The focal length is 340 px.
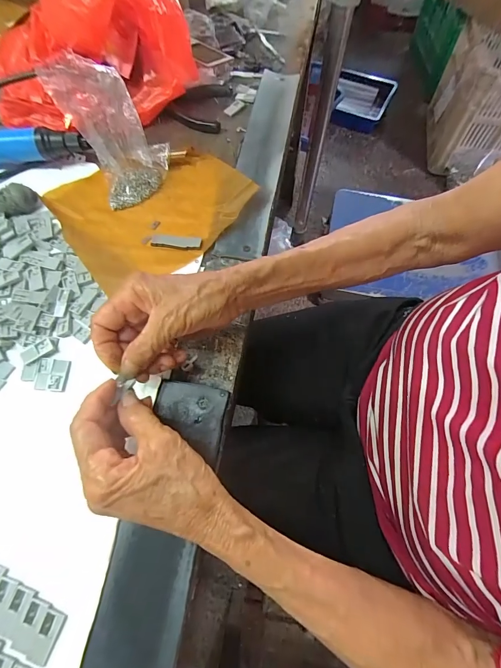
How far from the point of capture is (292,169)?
3.552 feet

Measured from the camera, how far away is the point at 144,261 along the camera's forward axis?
1.146 ft

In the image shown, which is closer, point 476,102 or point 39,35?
point 39,35

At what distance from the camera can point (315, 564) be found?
0.707 feet

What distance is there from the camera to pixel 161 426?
22.0 cm

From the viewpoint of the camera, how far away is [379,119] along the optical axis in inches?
61.24

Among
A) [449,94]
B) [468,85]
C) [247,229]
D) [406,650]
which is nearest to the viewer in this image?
[406,650]

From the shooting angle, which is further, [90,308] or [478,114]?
[478,114]

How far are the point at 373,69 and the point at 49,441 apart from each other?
7.403ft

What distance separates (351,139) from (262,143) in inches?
51.55

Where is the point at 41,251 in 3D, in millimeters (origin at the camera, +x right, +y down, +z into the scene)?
(-219, -87, 354)

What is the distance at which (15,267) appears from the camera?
0.343 metres

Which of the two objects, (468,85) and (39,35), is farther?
(468,85)

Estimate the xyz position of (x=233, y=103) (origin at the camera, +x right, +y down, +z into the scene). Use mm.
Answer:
(-23, -325, 477)

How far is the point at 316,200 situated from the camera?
1344mm

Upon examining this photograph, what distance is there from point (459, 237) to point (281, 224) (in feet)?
3.121

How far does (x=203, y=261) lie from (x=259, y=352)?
17.8cm

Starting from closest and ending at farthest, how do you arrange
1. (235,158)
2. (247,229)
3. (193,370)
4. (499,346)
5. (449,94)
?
(499,346)
(193,370)
(247,229)
(235,158)
(449,94)

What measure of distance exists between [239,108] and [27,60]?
290 mm

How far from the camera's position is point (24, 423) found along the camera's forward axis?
288 millimetres

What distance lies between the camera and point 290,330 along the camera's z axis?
1.584ft

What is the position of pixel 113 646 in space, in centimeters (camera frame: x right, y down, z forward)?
(-8.6, 19.5, 21.1)

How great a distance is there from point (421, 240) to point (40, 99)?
53.6 centimetres
